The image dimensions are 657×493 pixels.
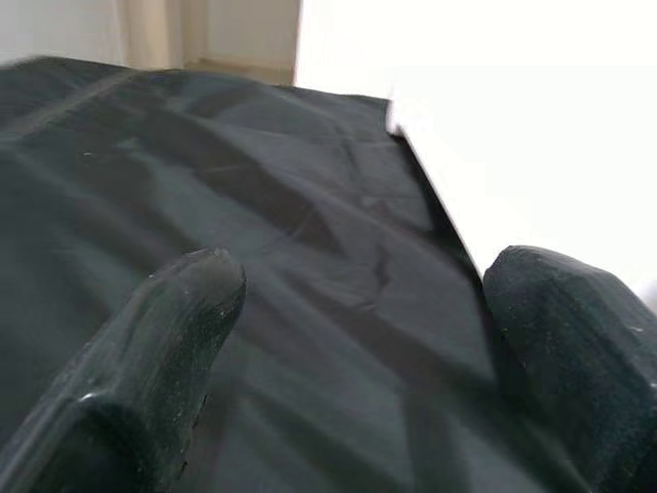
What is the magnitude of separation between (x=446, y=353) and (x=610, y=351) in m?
0.142

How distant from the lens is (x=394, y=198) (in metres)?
0.308

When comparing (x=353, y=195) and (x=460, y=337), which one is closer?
(x=460, y=337)

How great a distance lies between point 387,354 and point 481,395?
0.044m

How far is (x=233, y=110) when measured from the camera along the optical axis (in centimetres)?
40.8

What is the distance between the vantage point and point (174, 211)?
0.248m

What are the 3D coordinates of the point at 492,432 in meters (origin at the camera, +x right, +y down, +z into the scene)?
(0.063, 0.074, 0.162)

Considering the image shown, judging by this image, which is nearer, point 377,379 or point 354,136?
point 377,379

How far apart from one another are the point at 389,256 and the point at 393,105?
242 mm

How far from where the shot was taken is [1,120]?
1.040 ft

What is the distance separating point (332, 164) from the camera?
338 millimetres

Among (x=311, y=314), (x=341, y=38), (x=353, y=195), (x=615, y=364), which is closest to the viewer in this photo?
(x=615, y=364)

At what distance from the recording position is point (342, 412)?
0.540 feet

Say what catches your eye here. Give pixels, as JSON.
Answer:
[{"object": "panel", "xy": [512, 123]}]

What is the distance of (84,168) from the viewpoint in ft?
0.896

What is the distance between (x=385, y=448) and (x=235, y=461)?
0.175 feet

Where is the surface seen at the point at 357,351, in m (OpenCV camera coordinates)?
(0.012, 0.049, 0.191)

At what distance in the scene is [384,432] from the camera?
158mm
